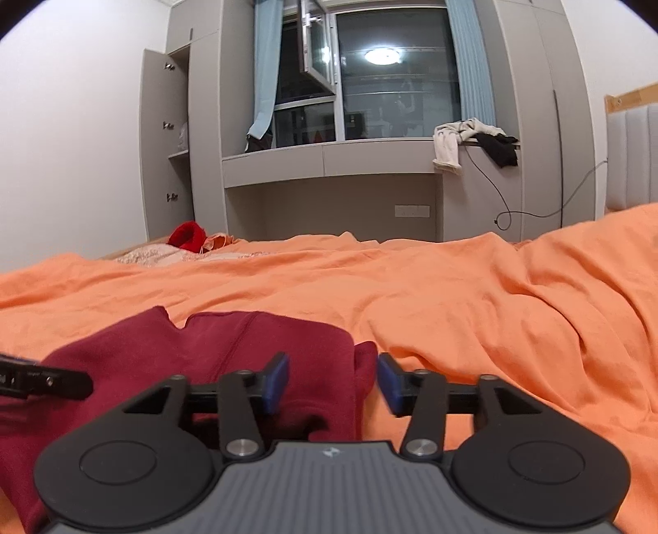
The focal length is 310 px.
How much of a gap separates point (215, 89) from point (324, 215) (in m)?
1.261

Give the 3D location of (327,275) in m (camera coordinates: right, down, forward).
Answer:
(-0.009, -0.021, 0.484)

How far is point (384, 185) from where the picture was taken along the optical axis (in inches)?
83.24

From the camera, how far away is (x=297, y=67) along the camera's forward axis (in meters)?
2.041

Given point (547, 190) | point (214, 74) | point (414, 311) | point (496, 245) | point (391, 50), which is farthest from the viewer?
point (391, 50)

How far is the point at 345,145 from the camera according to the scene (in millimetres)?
1613

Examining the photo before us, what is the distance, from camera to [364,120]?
89.28 inches

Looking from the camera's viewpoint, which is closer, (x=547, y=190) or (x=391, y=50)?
(x=547, y=190)

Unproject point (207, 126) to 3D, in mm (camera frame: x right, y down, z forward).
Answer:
(-854, -1106, 1747)

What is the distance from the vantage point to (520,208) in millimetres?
1452

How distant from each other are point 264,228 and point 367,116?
4.176 feet

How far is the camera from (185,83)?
1905mm

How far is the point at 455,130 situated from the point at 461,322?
5.468 feet

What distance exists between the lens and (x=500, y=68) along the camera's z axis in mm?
1342

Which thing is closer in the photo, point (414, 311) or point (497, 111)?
point (414, 311)

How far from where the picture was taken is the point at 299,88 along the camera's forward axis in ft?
7.021

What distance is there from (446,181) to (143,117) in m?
2.088
